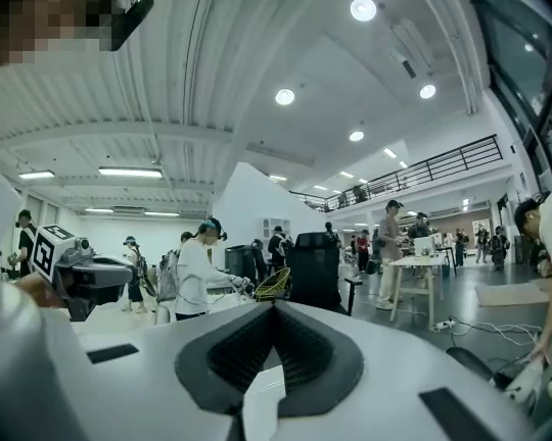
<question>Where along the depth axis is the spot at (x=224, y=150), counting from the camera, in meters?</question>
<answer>2.2 m</answer>
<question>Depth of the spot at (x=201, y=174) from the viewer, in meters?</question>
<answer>3.0 m</answer>
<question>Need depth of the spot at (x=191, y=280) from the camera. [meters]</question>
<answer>1.1 m</answer>
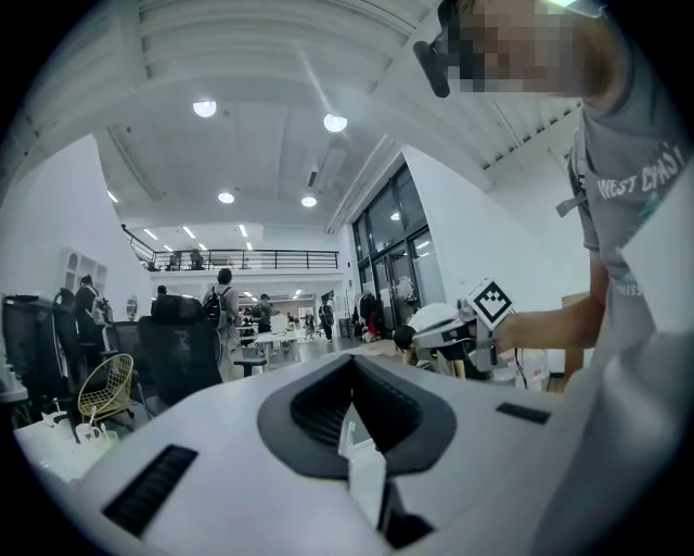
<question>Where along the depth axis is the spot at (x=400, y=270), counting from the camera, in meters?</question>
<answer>4.1 m</answer>
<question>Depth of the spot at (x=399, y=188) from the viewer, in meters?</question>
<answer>4.0 m</answer>
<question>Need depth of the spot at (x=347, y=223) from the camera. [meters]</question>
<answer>6.1 m</answer>
